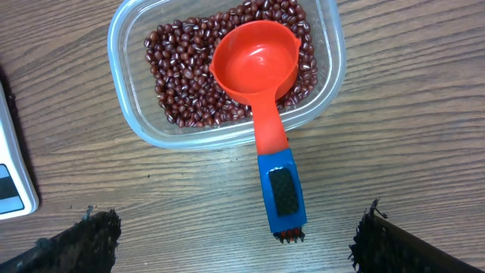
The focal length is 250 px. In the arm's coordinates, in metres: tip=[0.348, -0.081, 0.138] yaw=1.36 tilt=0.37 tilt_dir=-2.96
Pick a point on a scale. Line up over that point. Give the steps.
Scale: at (19, 199)
Going straight down, the gripper lands at: (254, 185)
Error right in the picture ≈ -0.271 m
Error up in the picture ≈ -0.055 m
Picture right, in the arm's axes = (cos(yaw), sin(yaw)) = (cos(1.36), sin(1.36)) = (0.209, 0.978)
Picture up, in the arm's axes = (-sin(yaw), cos(yaw)) = (-0.978, 0.209)
Move = error right * picture right + error up * picture up = -0.271 * (0.209, 0.978) + (-0.055) * (-0.978, 0.209) = (-0.003, -0.277) m
Goal = tip + move = (0.348, -0.081) + (-0.003, -0.277) = (0.345, -0.358) m
Length of the move = sqrt((-0.003)^2 + (-0.277)^2) = 0.277 m
Already lined up (within 0.02 m)? 0.277 >= 0.02, so no
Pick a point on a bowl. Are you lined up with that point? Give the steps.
Bowl: at (140, 14)
Going straight down, the gripper lands at: (254, 185)
Error right in the picture ≈ -0.088 m
Error up in the picture ≈ 0.114 m
Picture right, in the arm's axes = (cos(yaw), sin(yaw)) = (cos(1.36), sin(1.36)) = (0.209, 0.978)
Picture up, in the arm's axes = (-sin(yaw), cos(yaw)) = (-0.978, 0.209)
Move = error right * picture right + error up * picture up = -0.088 * (0.209, 0.978) + 0.114 * (-0.978, 0.209) = (-0.130, -0.062) m
Goal = tip + move = (0.348, -0.081) + (-0.130, -0.062) = (0.218, -0.143) m
Length of the move = sqrt((-0.130)^2 + (-0.062)^2) = 0.144 m
Lined up (within 0.02 m)? 0.144 >= 0.02, so no
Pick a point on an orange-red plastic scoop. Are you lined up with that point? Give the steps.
Orange-red plastic scoop: at (253, 67)
Going straight down, the gripper lands at: (254, 185)
Error right in the picture ≈ -0.008 m
Error up in the picture ≈ 0.080 m
Picture right, in the arm's axes = (cos(yaw), sin(yaw)) = (cos(1.36), sin(1.36)) = (0.209, 0.978)
Picture up, in the arm's axes = (-sin(yaw), cos(yaw)) = (-0.978, 0.209)
Move = error right * picture right + error up * picture up = -0.008 * (0.209, 0.978) + 0.080 * (-0.978, 0.209) = (-0.080, 0.009) m
Goal = tip + move = (0.348, -0.081) + (-0.080, 0.009) = (0.268, -0.072) m
Length of the move = sqrt((-0.080)^2 + 0.009^2) = 0.081 m
Lined up (within 0.02 m)? 0.081 >= 0.02, so no
